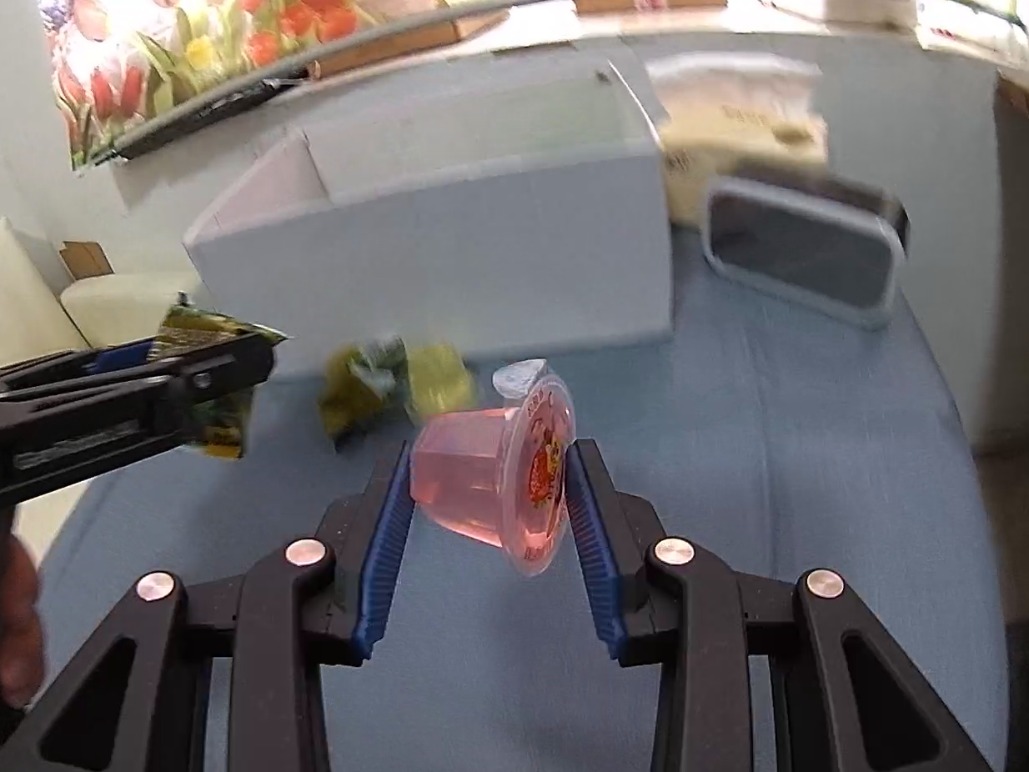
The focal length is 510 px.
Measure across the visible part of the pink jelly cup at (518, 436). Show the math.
Physical size ≈ 4.3 cm
Endpoints: (463, 536), (554, 374)
Size in pixels = sqrt((554 - 463)^2 + (536 - 374)^2) = 186 px
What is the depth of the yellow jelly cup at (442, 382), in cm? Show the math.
Physical size ≈ 3.6 cm
Endpoints: (409, 387), (473, 379)
Size in pixels = sqrt((473 - 409)^2 + (387 - 379)^2) = 64 px
Distance from the camera = focal length * physical size / size in pixels = 510 * 3.6 / 64 = 28.7 cm
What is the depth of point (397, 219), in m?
0.256
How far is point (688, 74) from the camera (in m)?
0.310
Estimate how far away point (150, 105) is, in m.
0.589
